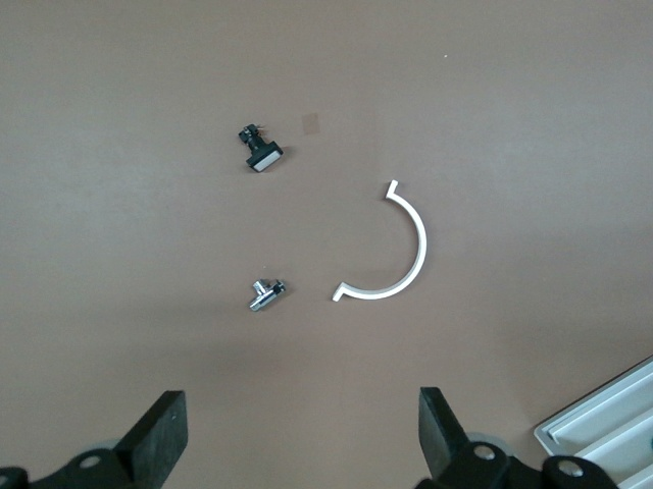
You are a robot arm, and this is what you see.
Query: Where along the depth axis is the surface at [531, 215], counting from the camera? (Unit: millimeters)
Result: I'd say 572 millimeters.
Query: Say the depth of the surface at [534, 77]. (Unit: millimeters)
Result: About 558 millimeters.
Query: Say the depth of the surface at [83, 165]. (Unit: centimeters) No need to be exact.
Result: Estimated at 61 centimeters.
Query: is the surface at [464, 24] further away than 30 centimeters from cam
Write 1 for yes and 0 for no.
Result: 1
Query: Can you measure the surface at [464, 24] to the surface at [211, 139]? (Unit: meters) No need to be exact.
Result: Close to 0.40 meters.
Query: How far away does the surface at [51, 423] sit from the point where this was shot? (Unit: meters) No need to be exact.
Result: The camera is 0.65 meters from the surface at [51, 423].
